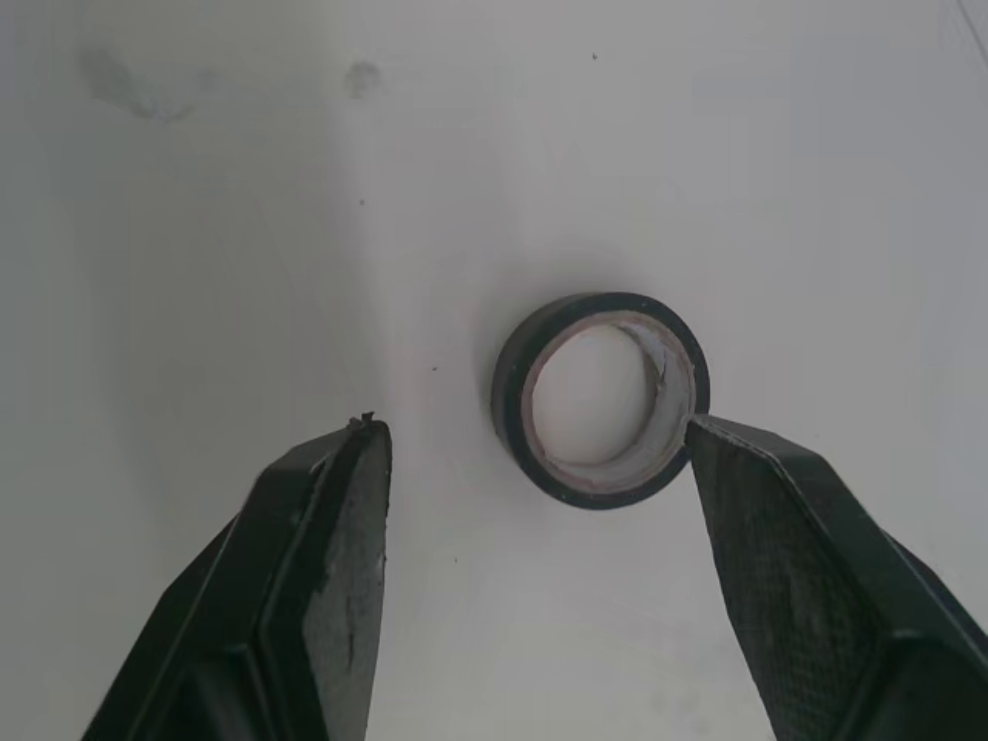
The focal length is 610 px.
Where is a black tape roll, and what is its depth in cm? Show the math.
Location: (625, 479)
Edge pixels: (491, 401), (709, 401)
Apparent size = 709 - 491 = 218 px
Actual size ≈ 5.3 cm
Distance from the camera = focal length * actual size / apparent size = 610 * 5.3 / 218 = 14.8 cm
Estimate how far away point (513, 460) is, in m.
0.149
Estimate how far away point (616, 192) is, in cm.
14.9
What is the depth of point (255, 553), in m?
0.061
